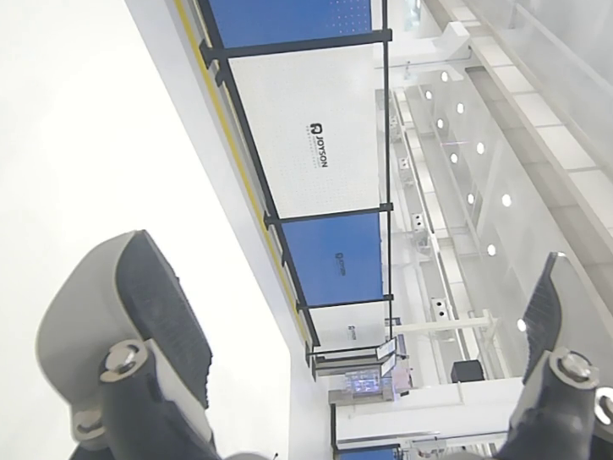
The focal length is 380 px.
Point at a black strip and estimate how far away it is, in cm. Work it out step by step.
Location: (384, 34)
Edge pixels: (211, 55), (392, 34)
Size in pixels = √((392 − 211)² + (55 − 34)²) = 182 px
Actual size ≈ 103.7 cm
Distance = focal length × actual size / size in pixels = 380 × 103.7 / 182 = 216.5 cm
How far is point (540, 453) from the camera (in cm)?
6.7
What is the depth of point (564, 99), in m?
4.476
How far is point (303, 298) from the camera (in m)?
3.606
